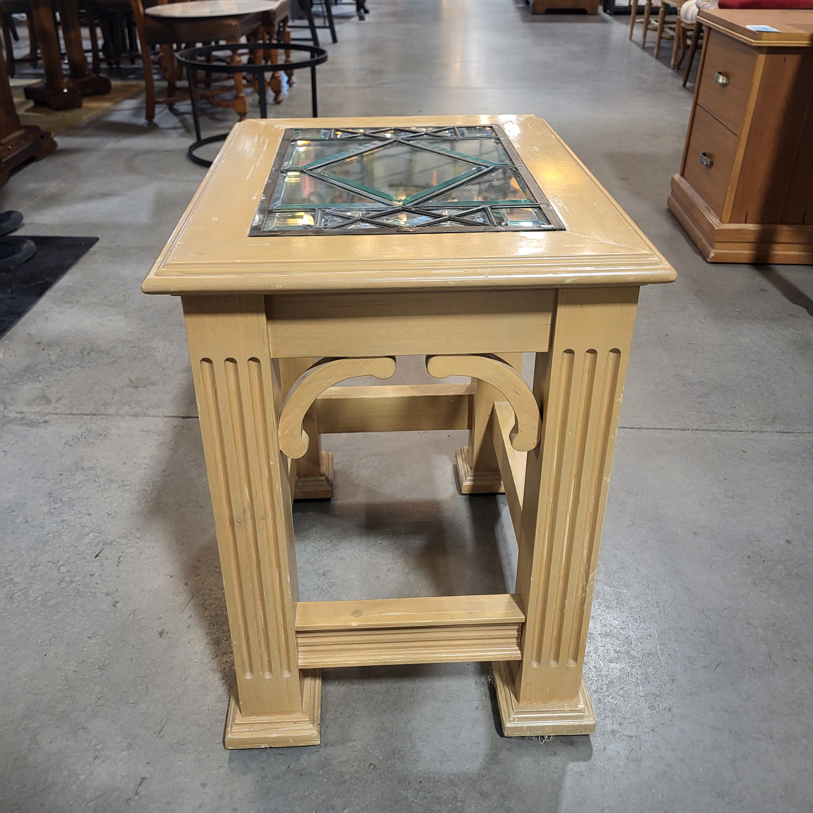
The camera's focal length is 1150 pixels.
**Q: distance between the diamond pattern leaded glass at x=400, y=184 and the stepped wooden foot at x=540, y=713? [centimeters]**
65.1

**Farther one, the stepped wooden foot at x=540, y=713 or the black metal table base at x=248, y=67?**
black metal table base

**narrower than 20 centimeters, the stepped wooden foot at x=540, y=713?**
Yes

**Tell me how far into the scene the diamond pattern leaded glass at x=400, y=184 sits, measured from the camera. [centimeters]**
131.5

